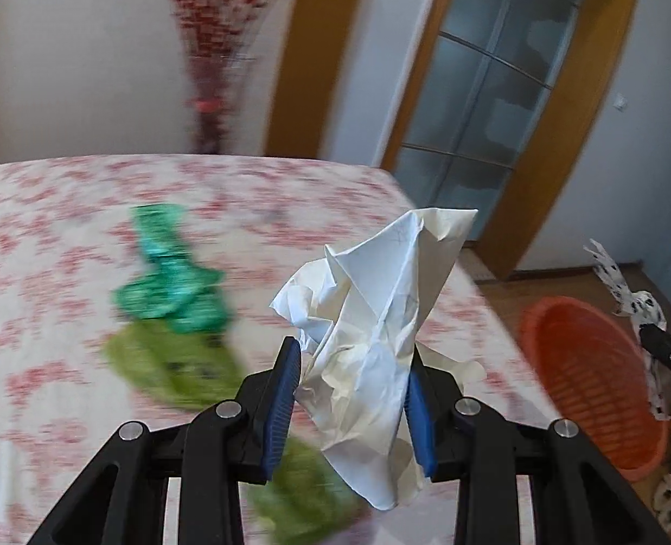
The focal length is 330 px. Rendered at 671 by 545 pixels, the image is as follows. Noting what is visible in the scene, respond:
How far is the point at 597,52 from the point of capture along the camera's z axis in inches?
36.21

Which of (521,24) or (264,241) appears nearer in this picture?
(264,241)

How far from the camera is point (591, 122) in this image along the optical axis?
3.561 ft

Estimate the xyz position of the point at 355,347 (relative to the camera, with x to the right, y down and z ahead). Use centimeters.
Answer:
(0.6, 2.4, 10.4)

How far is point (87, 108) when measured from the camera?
2.042 feet

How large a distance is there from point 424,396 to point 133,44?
0.924 metres

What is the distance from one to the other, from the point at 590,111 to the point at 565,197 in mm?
501

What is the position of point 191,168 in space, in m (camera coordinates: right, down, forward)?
(-0.195, -0.138, 0.407)

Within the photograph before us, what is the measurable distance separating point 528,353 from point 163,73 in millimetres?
931

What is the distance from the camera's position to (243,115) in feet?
2.600

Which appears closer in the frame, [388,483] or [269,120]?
[388,483]

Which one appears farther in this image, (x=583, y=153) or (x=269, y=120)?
(x=583, y=153)

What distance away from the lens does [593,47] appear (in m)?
0.929

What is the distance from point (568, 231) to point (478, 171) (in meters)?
0.749

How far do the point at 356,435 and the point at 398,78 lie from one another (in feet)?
3.163

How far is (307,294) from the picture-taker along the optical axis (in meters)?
0.122

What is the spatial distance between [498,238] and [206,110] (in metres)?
1.686

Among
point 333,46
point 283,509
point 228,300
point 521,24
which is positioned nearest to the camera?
point 283,509

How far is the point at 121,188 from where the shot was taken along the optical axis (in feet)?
1.107

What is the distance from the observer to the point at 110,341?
198 mm

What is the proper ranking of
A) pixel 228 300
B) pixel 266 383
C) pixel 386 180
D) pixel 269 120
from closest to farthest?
1. pixel 266 383
2. pixel 228 300
3. pixel 386 180
4. pixel 269 120

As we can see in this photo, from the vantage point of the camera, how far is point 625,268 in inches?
99.15

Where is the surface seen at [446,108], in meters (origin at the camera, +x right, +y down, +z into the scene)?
(0.471, -0.701, 1.250)
